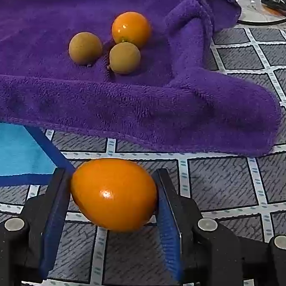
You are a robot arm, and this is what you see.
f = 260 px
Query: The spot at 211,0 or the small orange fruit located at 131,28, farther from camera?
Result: the spot at 211,0
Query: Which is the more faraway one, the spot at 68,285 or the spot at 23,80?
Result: the spot at 23,80
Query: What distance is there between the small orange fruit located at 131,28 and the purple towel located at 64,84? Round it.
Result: 9 cm
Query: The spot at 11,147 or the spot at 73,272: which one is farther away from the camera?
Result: the spot at 11,147
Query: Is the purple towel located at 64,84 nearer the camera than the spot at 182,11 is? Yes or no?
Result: yes
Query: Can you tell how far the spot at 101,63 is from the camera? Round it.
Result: 19 cm
